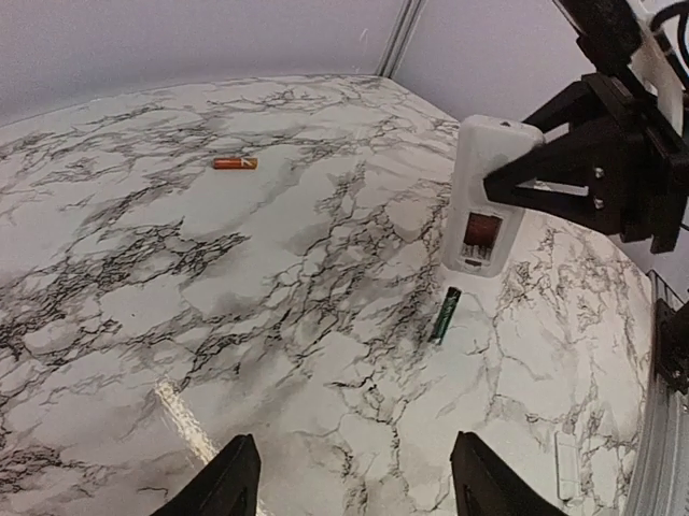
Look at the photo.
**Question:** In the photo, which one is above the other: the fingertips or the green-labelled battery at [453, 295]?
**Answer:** The green-labelled battery at [453, 295].

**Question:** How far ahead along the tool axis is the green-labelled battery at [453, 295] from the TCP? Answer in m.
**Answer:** About 0.179 metres.

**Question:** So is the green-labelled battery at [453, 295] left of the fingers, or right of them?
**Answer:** Right.

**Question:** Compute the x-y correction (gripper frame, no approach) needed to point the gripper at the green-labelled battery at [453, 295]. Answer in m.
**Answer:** Right: 0.078 metres; down: 0.046 metres.

